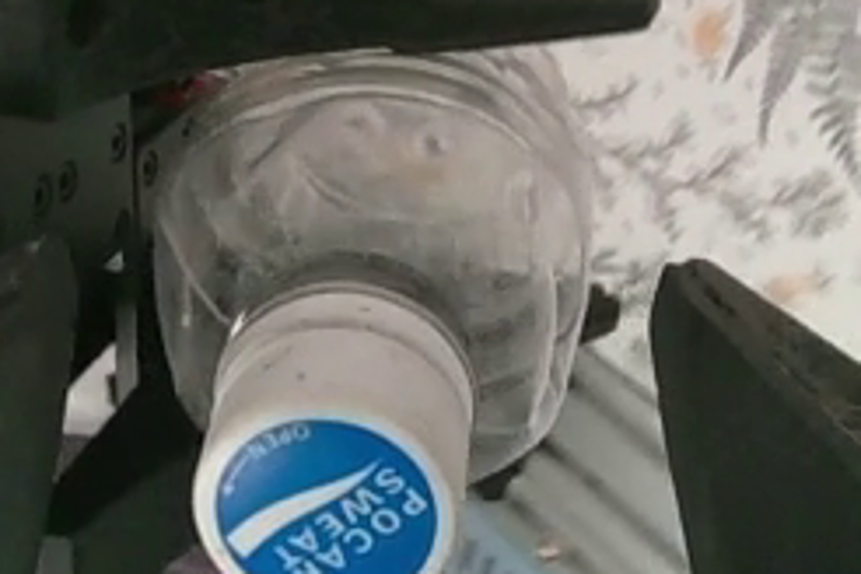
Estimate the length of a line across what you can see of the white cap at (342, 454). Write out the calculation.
Physical size ≈ 2.8 cm
Opposite edges: (209, 428), (467, 480)
Size in pixels = √((467 - 209)² + (480 - 428)²) = 263 px
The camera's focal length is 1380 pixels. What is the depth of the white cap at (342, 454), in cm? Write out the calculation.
Depth = focal length × physical size / size in pixels = 1380 × 2.8 / 263 = 14.7 cm
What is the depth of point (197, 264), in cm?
19.6
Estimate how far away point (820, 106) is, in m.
0.468
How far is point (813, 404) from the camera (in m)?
0.099
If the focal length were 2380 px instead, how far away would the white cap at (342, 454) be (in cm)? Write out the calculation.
Depth = focal length × physical size / size in pixels = 2380 × 2.8 / 263 = 25.3 cm
